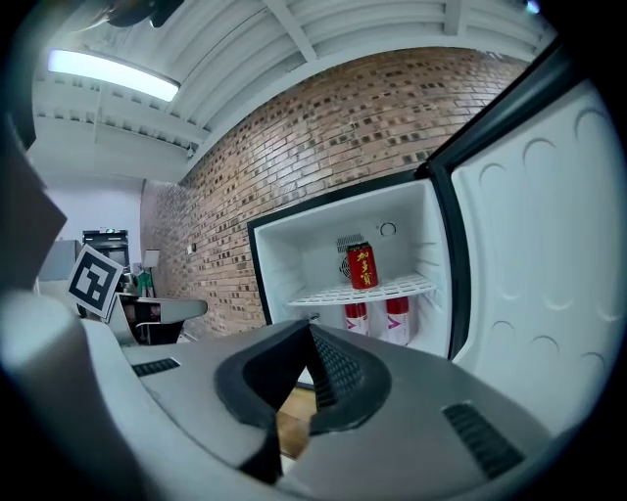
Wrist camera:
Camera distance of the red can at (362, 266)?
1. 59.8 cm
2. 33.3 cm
2.
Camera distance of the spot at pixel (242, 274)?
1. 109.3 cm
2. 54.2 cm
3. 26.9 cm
1.
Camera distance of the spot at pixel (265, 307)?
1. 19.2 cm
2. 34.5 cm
2.
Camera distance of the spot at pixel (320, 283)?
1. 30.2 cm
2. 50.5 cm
2.
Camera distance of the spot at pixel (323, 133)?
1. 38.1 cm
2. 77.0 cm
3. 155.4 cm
2.
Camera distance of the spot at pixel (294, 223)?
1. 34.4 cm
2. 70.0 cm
1.
